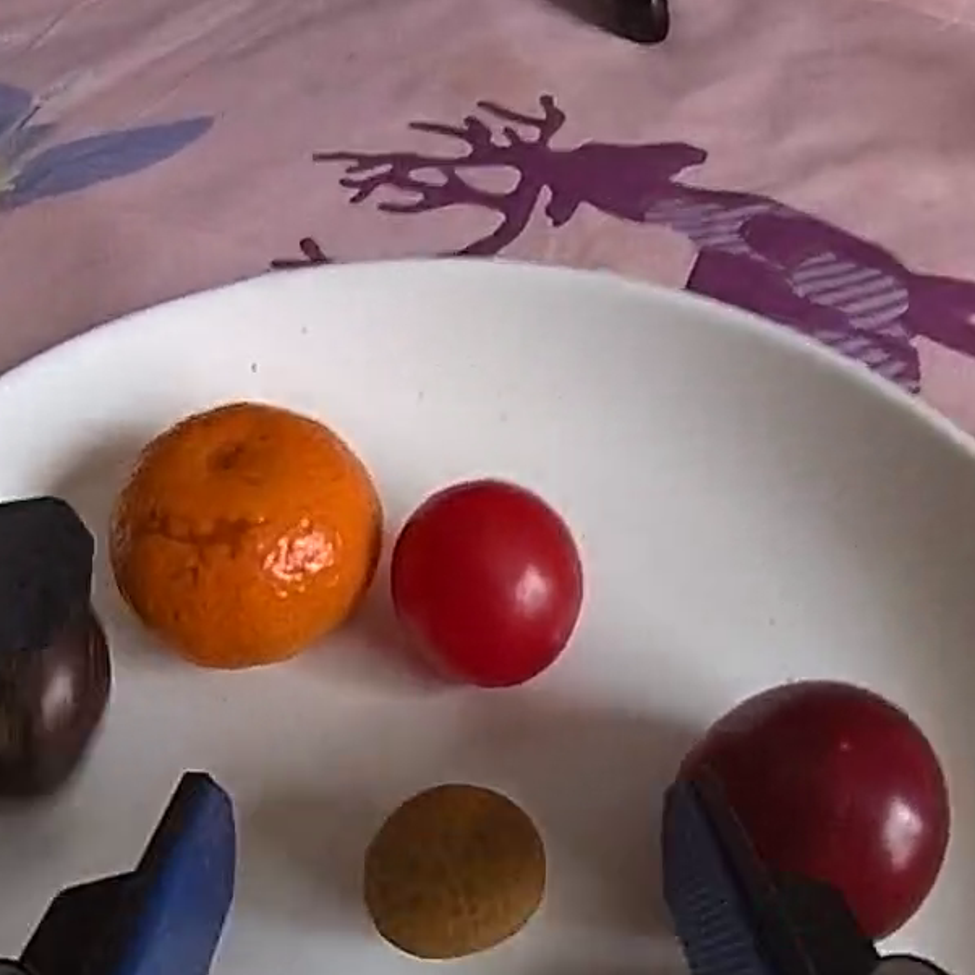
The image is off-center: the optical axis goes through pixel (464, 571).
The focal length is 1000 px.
I need the 3D location of the tangerine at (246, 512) in the camera's coordinate frame (x right, y down, z forward). What is it in cm? -> (-3.2, -0.5, 14.9)
